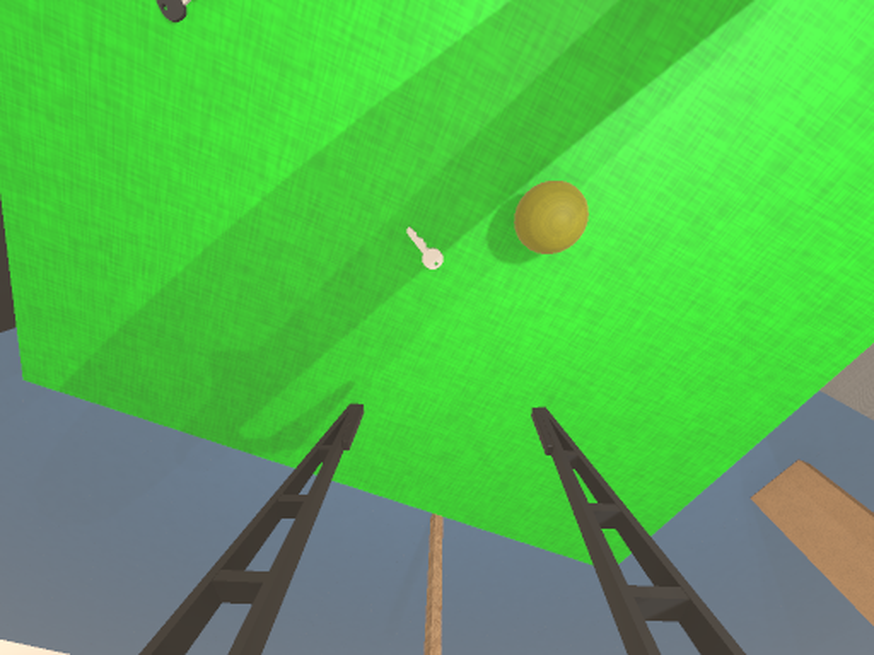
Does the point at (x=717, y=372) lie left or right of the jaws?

right

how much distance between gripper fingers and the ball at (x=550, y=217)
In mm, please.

190

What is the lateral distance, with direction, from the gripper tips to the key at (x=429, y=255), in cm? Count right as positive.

-2.0

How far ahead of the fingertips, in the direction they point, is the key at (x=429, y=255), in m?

0.214

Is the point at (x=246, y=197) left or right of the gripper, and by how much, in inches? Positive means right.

-7.8

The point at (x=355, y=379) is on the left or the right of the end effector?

left

